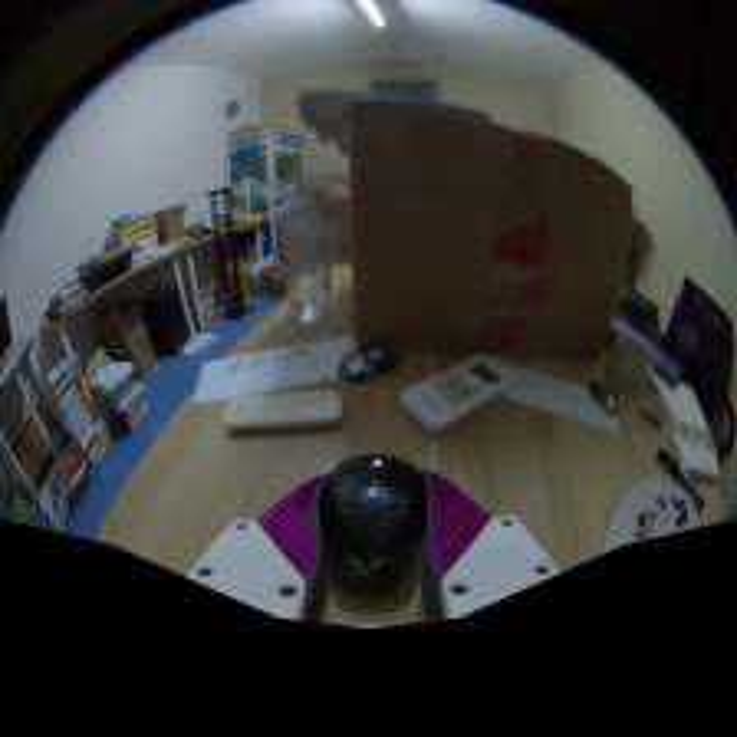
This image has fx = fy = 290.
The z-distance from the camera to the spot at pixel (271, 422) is 0.260 m.
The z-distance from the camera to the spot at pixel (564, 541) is 0.152 m.
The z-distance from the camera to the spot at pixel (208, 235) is 1.987 m.
